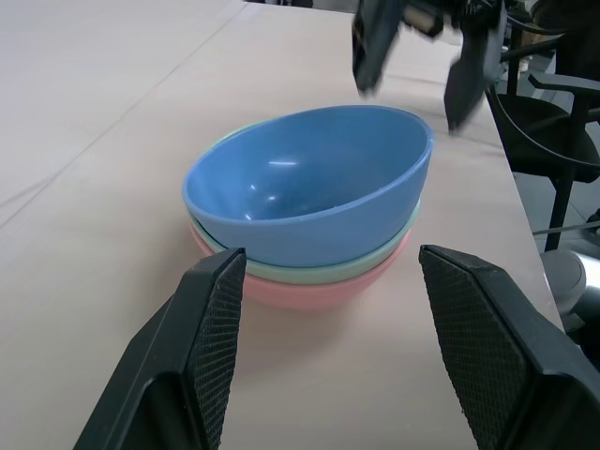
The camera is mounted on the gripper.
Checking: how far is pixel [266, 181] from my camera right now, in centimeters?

25.2cm

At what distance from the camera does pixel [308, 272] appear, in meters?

0.168m

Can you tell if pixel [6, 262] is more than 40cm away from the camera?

no

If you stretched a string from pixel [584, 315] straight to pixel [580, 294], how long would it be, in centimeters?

2.4cm

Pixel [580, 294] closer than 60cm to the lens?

yes

